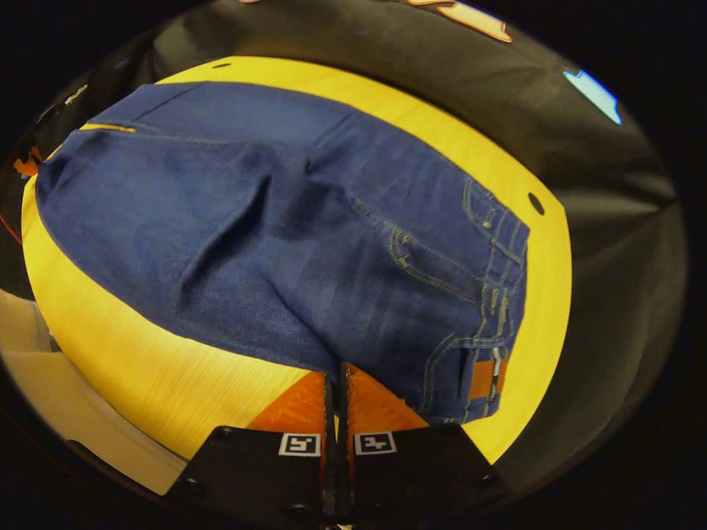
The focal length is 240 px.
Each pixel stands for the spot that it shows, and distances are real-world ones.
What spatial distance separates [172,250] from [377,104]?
417 millimetres

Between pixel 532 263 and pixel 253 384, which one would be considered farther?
pixel 532 263

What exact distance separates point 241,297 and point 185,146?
8.40 inches

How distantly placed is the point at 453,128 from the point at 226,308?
50.4cm

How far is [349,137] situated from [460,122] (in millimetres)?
341

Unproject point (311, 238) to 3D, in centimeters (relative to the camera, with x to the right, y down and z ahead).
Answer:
(-3.2, -2.3, 18.1)

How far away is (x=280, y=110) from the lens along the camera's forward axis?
233 mm

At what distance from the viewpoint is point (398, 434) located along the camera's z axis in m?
0.063

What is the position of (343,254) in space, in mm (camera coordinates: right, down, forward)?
(-8, -9, 184)

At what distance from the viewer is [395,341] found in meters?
0.173

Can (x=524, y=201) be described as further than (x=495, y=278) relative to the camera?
Yes

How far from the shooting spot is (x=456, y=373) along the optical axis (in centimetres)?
17.9

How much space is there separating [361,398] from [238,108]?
370 mm

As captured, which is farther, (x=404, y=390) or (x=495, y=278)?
(x=495, y=278)

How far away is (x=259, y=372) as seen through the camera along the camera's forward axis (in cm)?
15.2

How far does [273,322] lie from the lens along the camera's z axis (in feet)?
0.501

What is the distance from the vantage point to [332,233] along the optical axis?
0.616 ft

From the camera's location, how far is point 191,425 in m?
0.118

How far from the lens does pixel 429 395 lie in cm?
16.6

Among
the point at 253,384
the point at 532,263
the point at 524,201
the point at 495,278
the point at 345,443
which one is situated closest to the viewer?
the point at 345,443

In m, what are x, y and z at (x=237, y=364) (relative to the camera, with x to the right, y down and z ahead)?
(-0.088, 0.086, 0.150)

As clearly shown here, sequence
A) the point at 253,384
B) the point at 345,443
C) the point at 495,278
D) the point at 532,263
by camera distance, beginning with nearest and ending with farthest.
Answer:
the point at 345,443
the point at 253,384
the point at 495,278
the point at 532,263

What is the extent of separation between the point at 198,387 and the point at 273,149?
0.856ft
